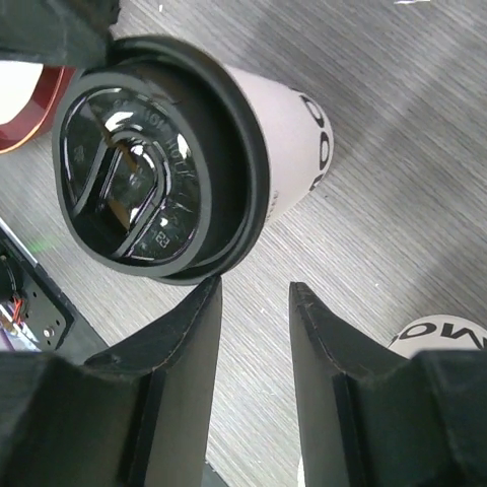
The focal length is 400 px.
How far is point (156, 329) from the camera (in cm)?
9.5
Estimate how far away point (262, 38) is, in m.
0.224
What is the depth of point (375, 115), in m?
0.206
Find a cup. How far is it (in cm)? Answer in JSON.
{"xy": [184, 151], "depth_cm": 11.9}
